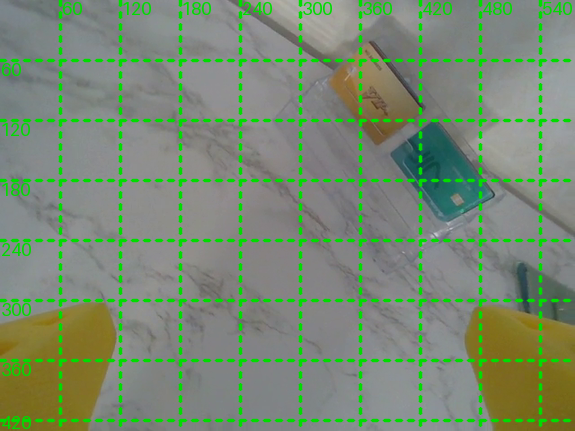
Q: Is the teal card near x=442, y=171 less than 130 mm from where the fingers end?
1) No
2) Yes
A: 1
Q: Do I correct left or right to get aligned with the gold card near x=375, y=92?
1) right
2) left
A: 1
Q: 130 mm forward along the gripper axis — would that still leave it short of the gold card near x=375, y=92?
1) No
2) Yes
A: 2
